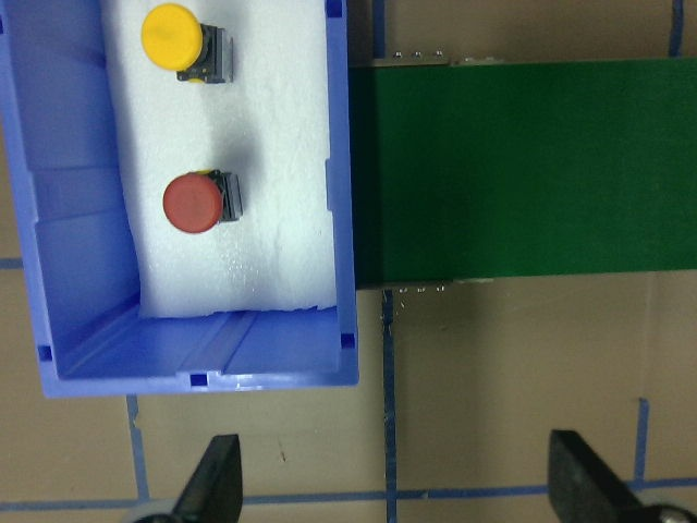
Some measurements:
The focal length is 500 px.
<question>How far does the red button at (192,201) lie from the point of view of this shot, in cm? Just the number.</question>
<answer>32.6</answer>
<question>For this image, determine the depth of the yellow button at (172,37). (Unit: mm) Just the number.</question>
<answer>312</answer>
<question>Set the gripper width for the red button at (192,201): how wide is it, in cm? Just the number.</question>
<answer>3.7</answer>
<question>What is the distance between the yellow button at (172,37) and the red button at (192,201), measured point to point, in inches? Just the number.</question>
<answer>4.0</answer>
